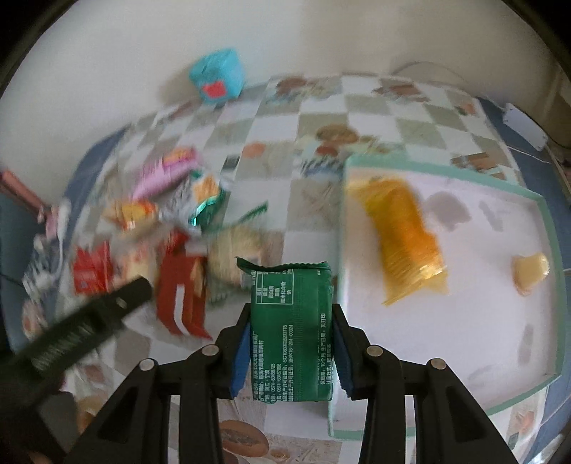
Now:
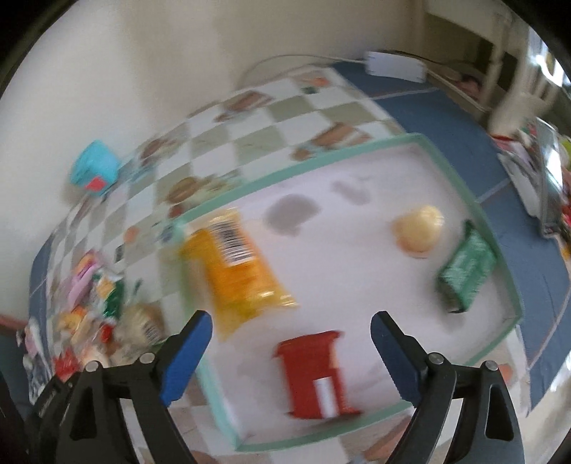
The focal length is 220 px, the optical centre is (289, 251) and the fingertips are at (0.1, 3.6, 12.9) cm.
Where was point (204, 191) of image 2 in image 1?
[365, 147]
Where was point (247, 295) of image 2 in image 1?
[430, 264]
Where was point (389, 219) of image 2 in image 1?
[511, 252]
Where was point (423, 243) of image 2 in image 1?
[529, 284]
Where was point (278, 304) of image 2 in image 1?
[435, 285]
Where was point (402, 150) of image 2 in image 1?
[526, 202]
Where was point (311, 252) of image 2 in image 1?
[460, 251]
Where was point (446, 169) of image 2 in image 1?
[551, 234]
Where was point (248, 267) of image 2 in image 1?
[432, 239]
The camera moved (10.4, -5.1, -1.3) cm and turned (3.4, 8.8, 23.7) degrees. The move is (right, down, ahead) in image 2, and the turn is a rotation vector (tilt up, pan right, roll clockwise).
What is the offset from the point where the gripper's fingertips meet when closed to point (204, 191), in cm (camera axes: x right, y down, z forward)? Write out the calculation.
In image 1: (365, 147)
Lens distortion: too large to triangulate
Estimated depth ≈ 25.0 cm
Right of the camera ≈ -10.5 cm
Down from the camera ≈ -7.4 cm
Offset = (right, down, depth) - fingertips = (-10.5, -7.4, 25.0) - (0.1, 3.6, 12.9) = (-10.6, -11.0, 12.1) cm
Between the fingers? no
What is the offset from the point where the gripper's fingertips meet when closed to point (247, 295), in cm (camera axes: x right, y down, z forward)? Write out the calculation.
In image 1: (430, 264)
Lens distortion: too large to triangulate
Estimated depth ≈ 15.2 cm
Right of the camera = (x - centre x) × depth / focal length = (247 - 289) × 15.2 / 220 = -2.9 cm
Down from the camera = (y - centre y) × depth / focal length = (295 - 251) × 15.2 / 220 = 3.0 cm
Offset = (right, down, depth) - fingertips = (-2.9, 3.0, 15.2) - (0.1, 3.6, 12.9) = (-3.0, -0.6, 2.3) cm
Between the fingers? no
